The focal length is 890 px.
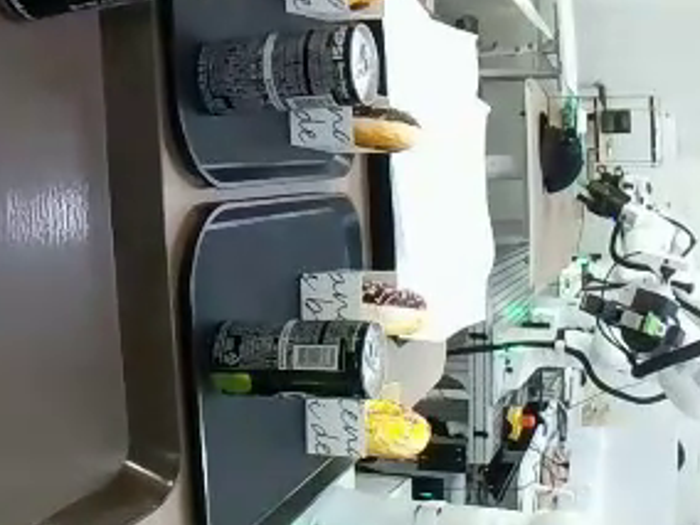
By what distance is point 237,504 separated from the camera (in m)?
0.638

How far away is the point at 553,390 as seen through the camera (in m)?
3.070

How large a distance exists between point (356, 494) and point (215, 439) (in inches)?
24.47

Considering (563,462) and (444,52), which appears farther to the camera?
(563,462)

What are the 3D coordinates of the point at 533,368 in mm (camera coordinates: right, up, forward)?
(645, -359, 3072)

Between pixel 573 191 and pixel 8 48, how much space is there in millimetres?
2900

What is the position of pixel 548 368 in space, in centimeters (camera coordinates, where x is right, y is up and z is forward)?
(69.8, -35.8, 307.1)

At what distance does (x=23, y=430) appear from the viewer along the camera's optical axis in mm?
416

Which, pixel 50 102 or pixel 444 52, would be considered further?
pixel 444 52

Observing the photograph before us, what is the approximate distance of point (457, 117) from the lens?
1127mm

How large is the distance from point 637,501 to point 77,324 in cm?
249.5

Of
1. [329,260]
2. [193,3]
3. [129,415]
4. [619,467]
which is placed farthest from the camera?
[619,467]

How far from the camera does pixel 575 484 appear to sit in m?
2.742

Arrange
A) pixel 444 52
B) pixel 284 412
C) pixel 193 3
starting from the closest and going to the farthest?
pixel 193 3 < pixel 284 412 < pixel 444 52

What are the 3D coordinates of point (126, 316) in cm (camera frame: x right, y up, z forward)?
(-12.7, -3.0, 50.0)

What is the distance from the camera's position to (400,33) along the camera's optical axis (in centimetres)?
94.5

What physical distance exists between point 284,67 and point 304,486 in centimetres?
37.6

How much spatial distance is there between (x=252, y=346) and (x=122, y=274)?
0.115m

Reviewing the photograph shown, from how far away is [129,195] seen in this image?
0.495 metres

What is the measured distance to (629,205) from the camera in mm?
2935

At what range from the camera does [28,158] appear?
0.424 m

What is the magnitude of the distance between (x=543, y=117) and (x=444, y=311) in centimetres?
198.9
